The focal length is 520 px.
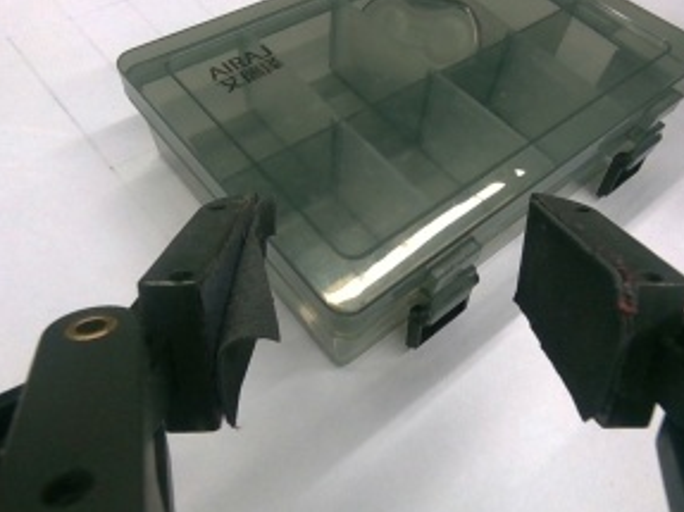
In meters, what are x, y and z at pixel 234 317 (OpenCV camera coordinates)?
(-0.019, 0.011, 0.091)

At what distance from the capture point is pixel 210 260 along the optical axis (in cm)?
8.4

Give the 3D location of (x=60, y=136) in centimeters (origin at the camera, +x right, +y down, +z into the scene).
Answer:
(-12.1, -5.1, 22.8)

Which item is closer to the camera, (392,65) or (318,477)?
(318,477)

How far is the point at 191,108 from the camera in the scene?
180mm

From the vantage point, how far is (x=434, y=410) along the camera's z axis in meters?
0.173

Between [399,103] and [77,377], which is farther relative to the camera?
[399,103]

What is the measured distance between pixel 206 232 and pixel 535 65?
18.0 centimetres

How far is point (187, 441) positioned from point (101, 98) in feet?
0.541

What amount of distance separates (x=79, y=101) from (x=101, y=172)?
46 mm

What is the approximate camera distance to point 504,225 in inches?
6.85

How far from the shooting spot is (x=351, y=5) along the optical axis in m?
0.228

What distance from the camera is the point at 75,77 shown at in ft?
0.816

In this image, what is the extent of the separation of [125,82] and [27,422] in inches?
6.24

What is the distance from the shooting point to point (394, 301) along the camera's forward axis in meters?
0.152

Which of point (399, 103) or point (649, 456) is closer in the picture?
point (649, 456)

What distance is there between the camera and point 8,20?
26.8cm
